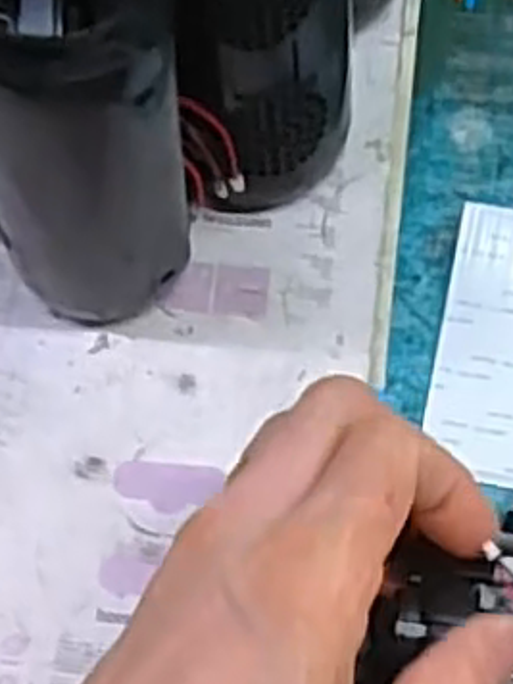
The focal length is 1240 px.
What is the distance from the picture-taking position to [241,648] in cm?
26.7

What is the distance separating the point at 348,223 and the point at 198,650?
20.1 centimetres

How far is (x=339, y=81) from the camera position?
0.41 m

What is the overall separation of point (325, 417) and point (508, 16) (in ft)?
0.73

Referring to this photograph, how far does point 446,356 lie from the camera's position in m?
0.41

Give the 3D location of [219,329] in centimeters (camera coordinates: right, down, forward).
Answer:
(-1.2, -0.4, 42.0)

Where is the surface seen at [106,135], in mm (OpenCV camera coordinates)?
(-41, -56, 344)

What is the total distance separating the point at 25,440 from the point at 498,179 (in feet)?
0.61

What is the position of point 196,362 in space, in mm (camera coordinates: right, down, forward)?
(-20, 7, 415)

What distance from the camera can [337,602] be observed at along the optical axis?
26.5 centimetres

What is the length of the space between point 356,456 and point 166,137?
116 millimetres

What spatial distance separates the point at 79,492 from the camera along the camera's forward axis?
15.65 inches

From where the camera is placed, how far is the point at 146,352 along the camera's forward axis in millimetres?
418

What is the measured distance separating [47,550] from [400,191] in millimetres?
173

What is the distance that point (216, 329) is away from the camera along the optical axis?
419 mm

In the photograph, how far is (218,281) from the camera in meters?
0.42

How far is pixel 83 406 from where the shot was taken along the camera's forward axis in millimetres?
411

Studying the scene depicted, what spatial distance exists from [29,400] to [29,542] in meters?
0.05
